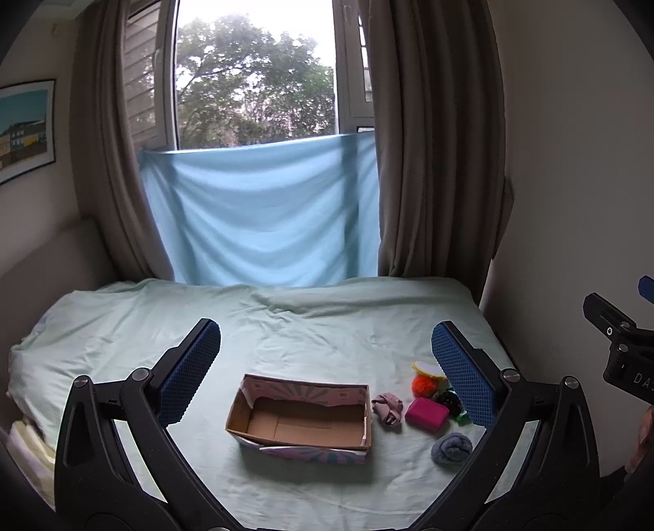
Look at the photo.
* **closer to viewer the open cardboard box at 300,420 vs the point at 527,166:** the open cardboard box at 300,420
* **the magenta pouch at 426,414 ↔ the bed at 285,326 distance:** 551 mm
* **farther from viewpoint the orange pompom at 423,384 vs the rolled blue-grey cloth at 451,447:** the orange pompom
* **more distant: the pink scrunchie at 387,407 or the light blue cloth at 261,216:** the light blue cloth
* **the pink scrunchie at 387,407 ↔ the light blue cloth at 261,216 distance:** 955 mm
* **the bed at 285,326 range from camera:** 856 mm
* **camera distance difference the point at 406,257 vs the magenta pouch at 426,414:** 509 mm
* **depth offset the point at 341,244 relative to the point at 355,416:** 683 mm
